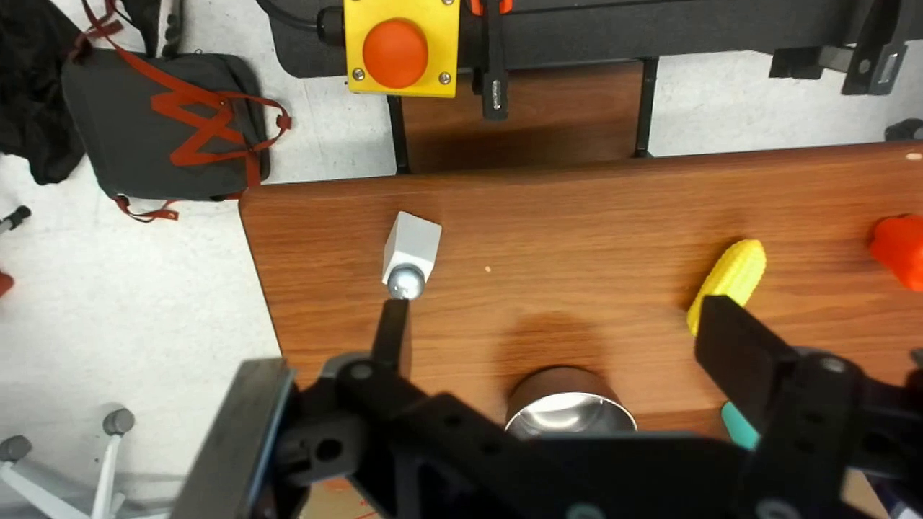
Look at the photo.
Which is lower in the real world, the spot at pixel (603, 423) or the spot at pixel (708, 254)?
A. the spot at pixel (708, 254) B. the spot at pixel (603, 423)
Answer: A
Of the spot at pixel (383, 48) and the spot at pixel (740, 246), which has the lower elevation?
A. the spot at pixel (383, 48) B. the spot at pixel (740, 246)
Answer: B
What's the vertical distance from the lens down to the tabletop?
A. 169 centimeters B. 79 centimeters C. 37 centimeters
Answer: C
